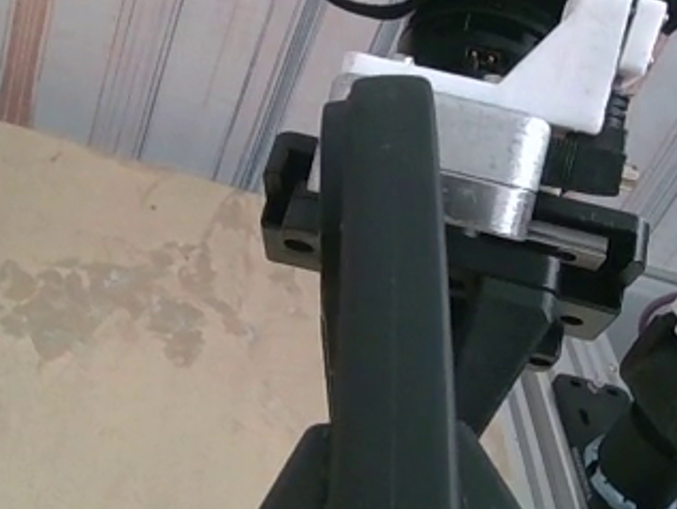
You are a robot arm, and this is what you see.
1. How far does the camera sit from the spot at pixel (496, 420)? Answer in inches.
24.8
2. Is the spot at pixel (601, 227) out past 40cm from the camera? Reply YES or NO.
NO
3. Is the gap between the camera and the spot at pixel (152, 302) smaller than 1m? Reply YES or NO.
YES
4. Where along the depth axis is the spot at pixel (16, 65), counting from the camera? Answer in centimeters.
73.6
